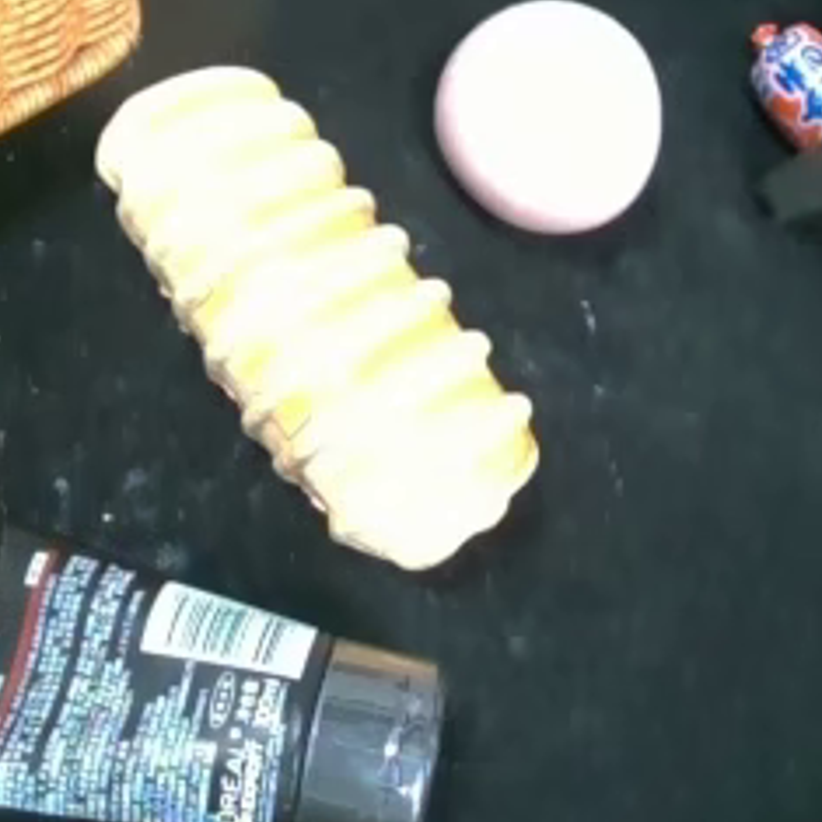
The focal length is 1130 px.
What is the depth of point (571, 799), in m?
0.29
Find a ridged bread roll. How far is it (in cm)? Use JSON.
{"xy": [390, 424], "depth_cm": 27.5}
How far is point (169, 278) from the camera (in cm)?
29.3
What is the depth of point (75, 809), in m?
0.24
